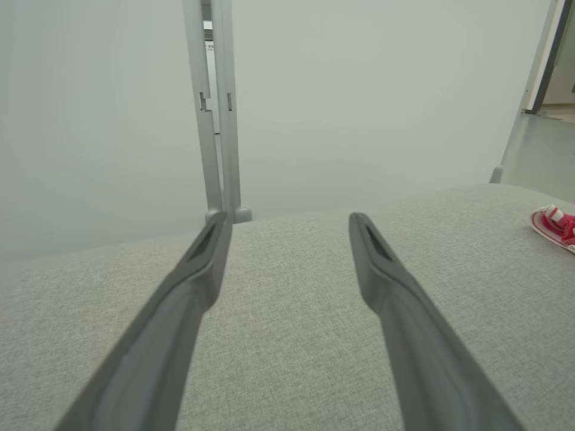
Input: What's the depth to pixel 557,137? Roughly is fine.
Output: 2.71 metres.
Input: Can you tell if pixel 373,267 is more than 0.05 metres away from the camera? Answer yes or no.
Output: Yes.
Input: Determine whether pixel 286,364 or pixel 236,21 is closer to the camera.
Output: Pixel 286,364.
Input: If I'm looking through this camera, how far away is pixel 373,161? Roughly is fine.
Output: 0.79 metres.
Input: Work out how far pixel 236,21 is from pixel 286,364. Roughly is fine.
Output: 0.58 metres.
Input: Work out how far pixel 390,29 is from the camera's viewpoint. Roughly is fine.
Output: 0.64 metres.
Input: Estimate how far pixel 509,334 lies from pixel 373,161 in the physical scene. Roughly is fine.
Output: 0.61 metres.
